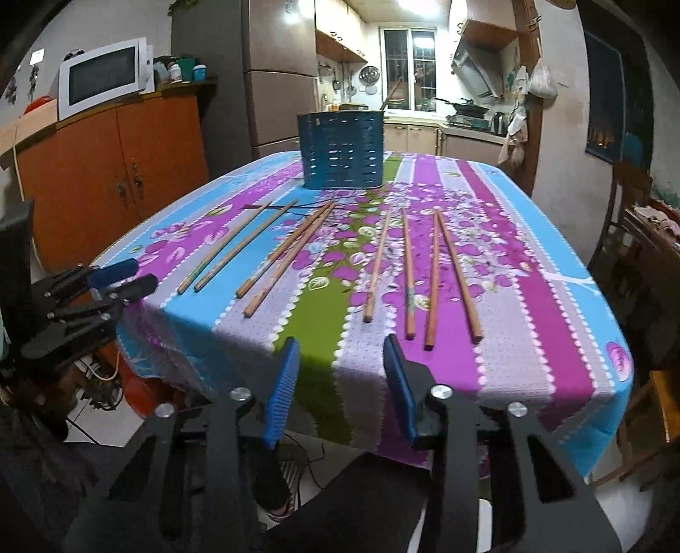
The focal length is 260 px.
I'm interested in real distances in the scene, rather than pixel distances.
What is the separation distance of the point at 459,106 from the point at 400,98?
61.86 inches

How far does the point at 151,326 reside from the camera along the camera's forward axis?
0.751ft

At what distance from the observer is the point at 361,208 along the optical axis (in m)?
0.370

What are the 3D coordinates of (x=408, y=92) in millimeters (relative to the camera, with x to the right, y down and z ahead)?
(934, -2650, 2873)

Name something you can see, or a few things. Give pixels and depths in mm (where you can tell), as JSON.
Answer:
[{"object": "blue perforated utensil holder", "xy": [341, 148], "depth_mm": 400}, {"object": "flowered tablecloth", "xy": [531, 298], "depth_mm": 200}, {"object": "orange cabinet", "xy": [118, 171]}, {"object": "microwave", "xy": [103, 79]}]

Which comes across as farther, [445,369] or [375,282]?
[375,282]

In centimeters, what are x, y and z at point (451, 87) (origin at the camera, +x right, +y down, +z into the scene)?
(144.7, -255.8, 251.5)

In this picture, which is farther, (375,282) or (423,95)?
(423,95)

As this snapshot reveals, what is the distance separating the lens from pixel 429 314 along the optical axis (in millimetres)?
191

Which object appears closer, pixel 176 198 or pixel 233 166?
pixel 176 198

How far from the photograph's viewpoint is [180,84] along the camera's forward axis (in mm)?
661

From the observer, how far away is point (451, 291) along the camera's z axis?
216 mm

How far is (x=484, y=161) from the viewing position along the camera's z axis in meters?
1.467

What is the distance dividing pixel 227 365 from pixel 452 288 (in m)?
0.208

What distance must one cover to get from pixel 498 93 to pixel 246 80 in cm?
205.4

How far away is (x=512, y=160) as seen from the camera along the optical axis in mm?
1217

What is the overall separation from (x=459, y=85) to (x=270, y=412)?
3.809m

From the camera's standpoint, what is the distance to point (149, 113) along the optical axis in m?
0.626
